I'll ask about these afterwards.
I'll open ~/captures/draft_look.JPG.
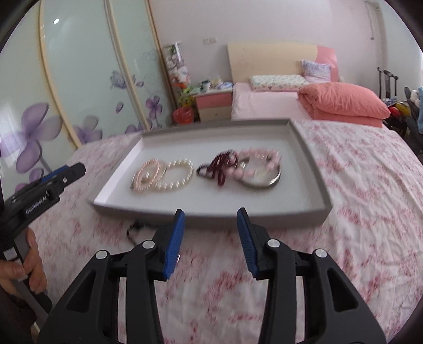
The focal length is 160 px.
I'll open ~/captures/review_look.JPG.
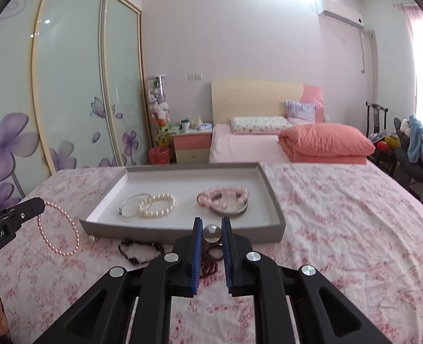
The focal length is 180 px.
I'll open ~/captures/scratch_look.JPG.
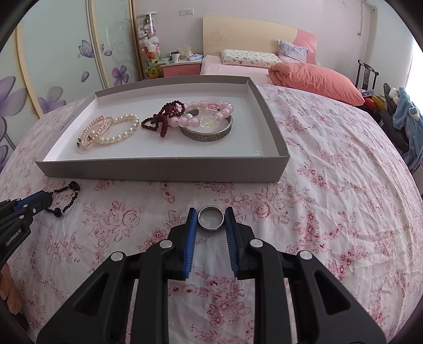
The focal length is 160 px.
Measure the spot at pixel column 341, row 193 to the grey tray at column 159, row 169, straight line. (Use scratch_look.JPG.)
~19.2 centimeters.

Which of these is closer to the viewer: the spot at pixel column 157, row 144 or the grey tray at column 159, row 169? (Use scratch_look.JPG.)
The grey tray at column 159, row 169.

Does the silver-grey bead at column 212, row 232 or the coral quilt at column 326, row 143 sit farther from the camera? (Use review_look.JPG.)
The coral quilt.

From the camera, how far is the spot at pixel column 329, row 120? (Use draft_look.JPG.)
~85.1 centimeters.

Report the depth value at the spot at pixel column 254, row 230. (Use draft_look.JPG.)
~8.7 centimeters.

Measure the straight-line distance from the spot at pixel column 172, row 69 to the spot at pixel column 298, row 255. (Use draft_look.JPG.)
~221.0 centimeters.

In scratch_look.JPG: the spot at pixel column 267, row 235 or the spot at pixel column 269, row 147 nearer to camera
The spot at pixel column 267, row 235.

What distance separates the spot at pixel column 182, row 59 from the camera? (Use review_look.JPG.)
~194.4 centimeters.

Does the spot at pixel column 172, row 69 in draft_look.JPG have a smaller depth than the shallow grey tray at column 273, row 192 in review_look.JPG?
No.

